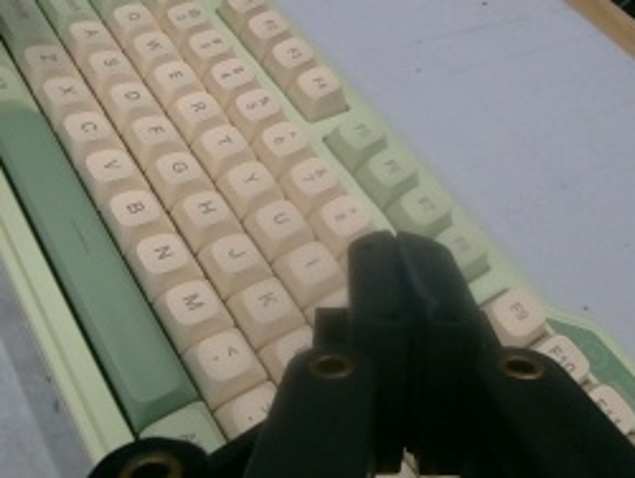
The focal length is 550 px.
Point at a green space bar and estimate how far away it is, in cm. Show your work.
Pixel: (113, 311)
Edges: (55, 275), (112, 247)
Apparent size = √((112 - 55)² + (275 - 247)²) = 64 px
True size ≈ 1.7 cm
Distance = focal length × true size / apparent size = 550 × 1.7 / 64 = 14.6 cm
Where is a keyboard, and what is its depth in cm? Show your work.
Pixel: (184, 163)
Edges: (80, 435), (390, 131)
Apparent size = √((390 - 80)² + (435 - 131)²) = 434 px
True size ≈ 13.9 cm
Distance = focal length × true size / apparent size = 550 × 13.9 / 434 = 17.6 cm
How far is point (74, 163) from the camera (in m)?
0.180
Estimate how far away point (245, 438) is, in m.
0.071
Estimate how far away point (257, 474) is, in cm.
5.6
